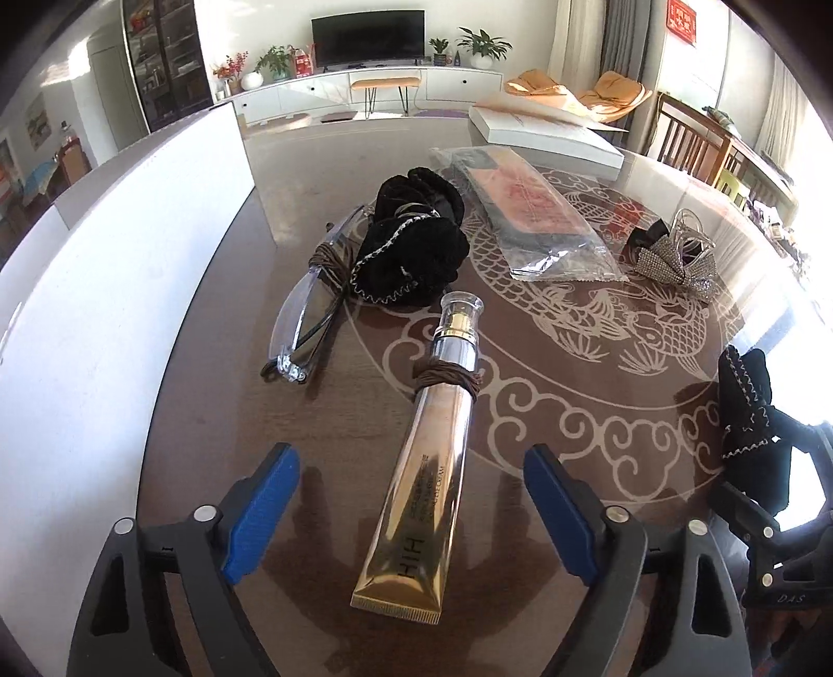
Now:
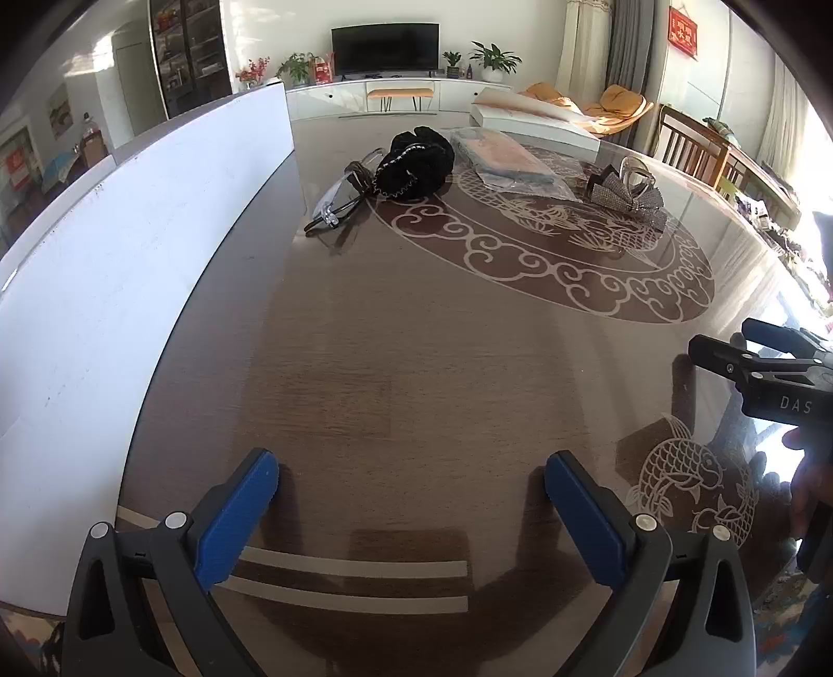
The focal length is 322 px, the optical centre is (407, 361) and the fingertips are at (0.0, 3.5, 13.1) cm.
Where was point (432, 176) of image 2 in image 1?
[439, 276]
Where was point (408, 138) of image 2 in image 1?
[400, 190]
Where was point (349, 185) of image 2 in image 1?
[320, 288]
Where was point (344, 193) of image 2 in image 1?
[315, 307]
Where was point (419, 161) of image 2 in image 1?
[421, 248]
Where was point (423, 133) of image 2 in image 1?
[419, 177]
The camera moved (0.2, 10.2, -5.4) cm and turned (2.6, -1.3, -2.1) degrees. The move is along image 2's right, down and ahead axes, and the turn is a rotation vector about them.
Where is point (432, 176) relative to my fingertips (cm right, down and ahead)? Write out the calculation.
Same point in image 1: (439, 276)
Lens distortion: too large to triangulate
Depth by eye ≈ 20.7 cm
Right of the camera ≈ 1.8 cm
Down from the camera ≈ -13.6 cm
Offset = (right, down, depth) - fingertips = (1.8, -13.6, 20.7) - (0.0, 3.5, 13.1) = (1.8, -17.1, 7.6) cm
Between the fingers? no
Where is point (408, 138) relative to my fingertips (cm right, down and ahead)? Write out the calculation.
Same point in image 1: (400, 190)
Lens distortion: too large to triangulate
Depth by eye ≈ 23.2 cm
Right of the camera ≈ 0.1 cm
Down from the camera ≈ -19.6 cm
Offset = (right, down, depth) - fingertips = (0.1, -19.6, 23.2) - (0.0, 3.5, 13.1) = (0.1, -23.1, 10.1) cm
Between the fingers? no
